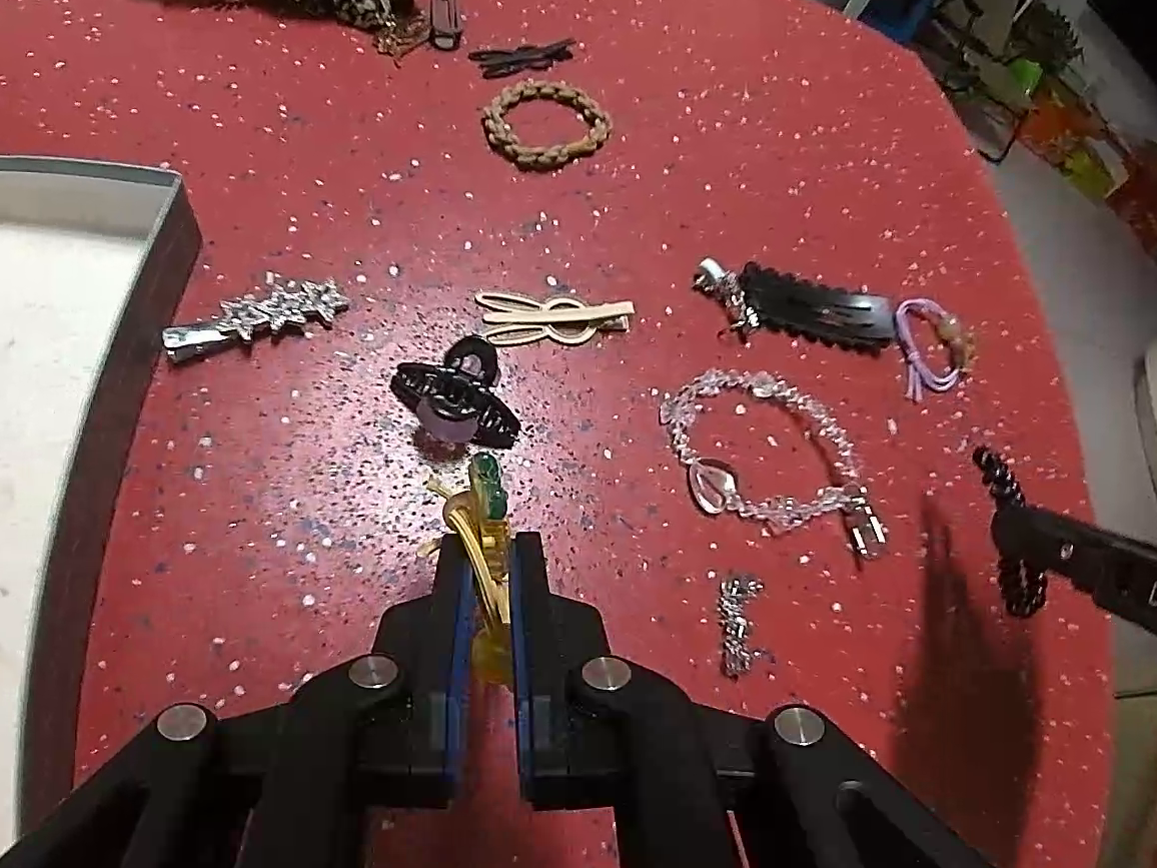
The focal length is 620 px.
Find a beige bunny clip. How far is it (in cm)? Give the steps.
Pixel: (552, 320)
Opposite edges: (483, 318), (629, 325)
Size in the image = √((629 - 483)² + (325 - 318)²) = 146 px
Real size ≈ 5.4 cm
Depth = focal length × real size / size in the image = 620 × 5.4 / 146 = 22.9 cm
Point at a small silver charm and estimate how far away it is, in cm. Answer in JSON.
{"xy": [738, 626], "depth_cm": 18.3}
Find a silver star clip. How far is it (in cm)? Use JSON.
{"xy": [257, 320], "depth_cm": 18.6}
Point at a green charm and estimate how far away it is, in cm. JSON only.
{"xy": [489, 508], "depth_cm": 12.8}
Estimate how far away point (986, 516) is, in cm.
22.5
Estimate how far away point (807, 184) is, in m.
0.283
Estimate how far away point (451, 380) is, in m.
0.191
